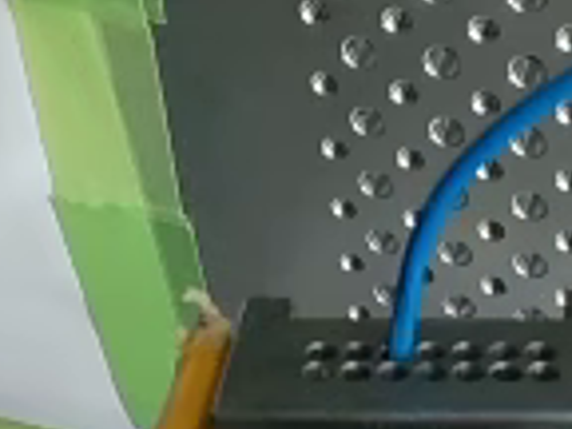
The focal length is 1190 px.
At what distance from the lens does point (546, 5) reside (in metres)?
0.253

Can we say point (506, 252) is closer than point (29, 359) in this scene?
Yes

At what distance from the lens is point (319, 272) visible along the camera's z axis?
1.108 feet

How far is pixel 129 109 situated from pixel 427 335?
220mm

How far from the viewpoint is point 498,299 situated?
1.046ft

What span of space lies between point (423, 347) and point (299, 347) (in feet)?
0.039

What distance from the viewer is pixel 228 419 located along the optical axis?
10.6 centimetres

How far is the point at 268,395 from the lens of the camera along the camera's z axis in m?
0.108

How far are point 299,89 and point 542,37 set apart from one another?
0.065 m

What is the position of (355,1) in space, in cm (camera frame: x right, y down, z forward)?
(1.6, -4.8, 27.1)

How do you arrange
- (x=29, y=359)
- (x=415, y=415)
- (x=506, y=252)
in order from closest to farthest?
1. (x=415, y=415)
2. (x=506, y=252)
3. (x=29, y=359)

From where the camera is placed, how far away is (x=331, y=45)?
0.926ft

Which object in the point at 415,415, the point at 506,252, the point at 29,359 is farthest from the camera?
the point at 29,359

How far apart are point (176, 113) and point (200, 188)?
0.026 meters

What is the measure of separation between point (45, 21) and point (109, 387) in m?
0.152

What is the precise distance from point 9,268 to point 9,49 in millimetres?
92

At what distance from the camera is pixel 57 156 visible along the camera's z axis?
34.6cm

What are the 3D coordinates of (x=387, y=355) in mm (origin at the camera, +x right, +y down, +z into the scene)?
(9, 13, 111)

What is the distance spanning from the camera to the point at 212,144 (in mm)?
320

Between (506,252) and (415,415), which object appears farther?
(506,252)

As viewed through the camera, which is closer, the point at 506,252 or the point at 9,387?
the point at 506,252

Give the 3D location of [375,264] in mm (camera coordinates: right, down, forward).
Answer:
(24, 14, 326)

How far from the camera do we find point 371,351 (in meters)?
0.112
